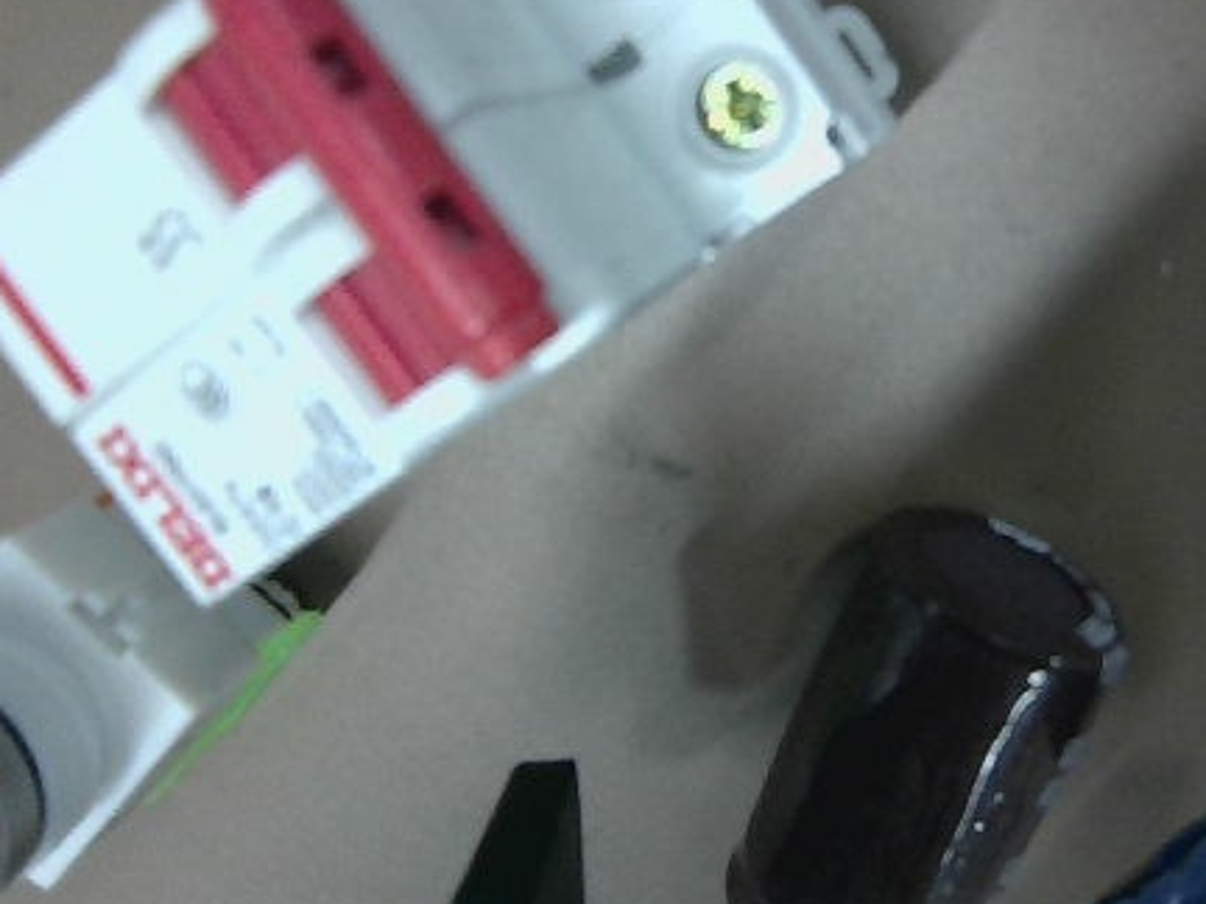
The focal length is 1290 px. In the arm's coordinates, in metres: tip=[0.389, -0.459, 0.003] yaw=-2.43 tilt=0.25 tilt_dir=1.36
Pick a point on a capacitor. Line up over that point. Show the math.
Capacitor: pixel (922, 763)
Going straight down, the gripper lands at: (889, 808)
Gap right in the picture ≈ 0.006 m
Gap up in the picture ≈ 0.020 m
Picture right, in the arm's axes = (cos(yaw), sin(yaw)) = (cos(-2.43), sin(-2.43)) = (-0.757, -0.653)
Picture up, in the arm's axes = (-sin(yaw), cos(yaw)) = (0.653, -0.757)
Move = gap right × picture right + gap up × picture up = 0.006 × (-0.757, -0.653) + 0.020 × (0.653, -0.757) = (0.009, -0.019) m
Goal = tip + move = (0.389, -0.459) + (0.009, -0.019) = (0.398, -0.478) m
Distance to move = √(0.009² + (-0.019)²) = 0.021 m
Already lined up (within 0.02 m)? 0.021 ≥ 0.02, so no
